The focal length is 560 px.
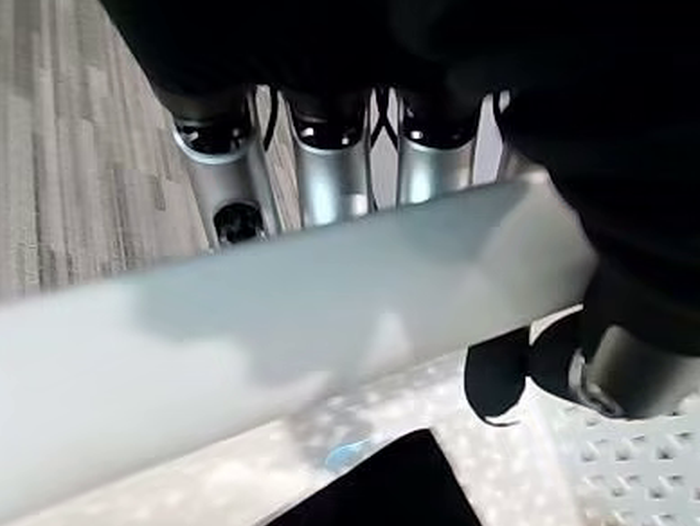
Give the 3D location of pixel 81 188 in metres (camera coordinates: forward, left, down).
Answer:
(0.916, 0.402, -0.107)

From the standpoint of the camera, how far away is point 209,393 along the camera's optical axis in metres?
0.081

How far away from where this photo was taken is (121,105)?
1083mm

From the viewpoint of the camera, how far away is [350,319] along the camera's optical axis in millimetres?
87

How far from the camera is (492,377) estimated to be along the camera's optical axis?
0.112 m

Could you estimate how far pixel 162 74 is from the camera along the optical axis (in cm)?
7.5

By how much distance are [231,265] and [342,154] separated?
0.117ft

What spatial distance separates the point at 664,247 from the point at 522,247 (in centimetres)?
3.4

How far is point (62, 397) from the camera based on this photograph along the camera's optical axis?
7.3 centimetres

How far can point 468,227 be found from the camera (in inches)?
3.70

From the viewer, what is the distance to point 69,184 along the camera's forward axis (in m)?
0.909

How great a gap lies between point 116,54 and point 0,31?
198mm

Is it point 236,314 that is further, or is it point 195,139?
point 195,139

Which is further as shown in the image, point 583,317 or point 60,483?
point 583,317

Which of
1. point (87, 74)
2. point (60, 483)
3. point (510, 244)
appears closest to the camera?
point (60, 483)

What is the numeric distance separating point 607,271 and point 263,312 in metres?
0.051

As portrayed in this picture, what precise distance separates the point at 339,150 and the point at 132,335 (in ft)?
0.169

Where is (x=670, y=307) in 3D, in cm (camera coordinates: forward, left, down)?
(7.3, -4.4, 0.6)

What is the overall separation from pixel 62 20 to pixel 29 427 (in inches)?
48.01

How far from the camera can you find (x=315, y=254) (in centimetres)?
8.8

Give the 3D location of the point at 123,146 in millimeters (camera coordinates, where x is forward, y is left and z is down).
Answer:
(1026, 378, -189)

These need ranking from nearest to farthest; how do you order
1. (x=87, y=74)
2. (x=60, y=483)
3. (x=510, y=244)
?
(x=60, y=483) < (x=510, y=244) < (x=87, y=74)
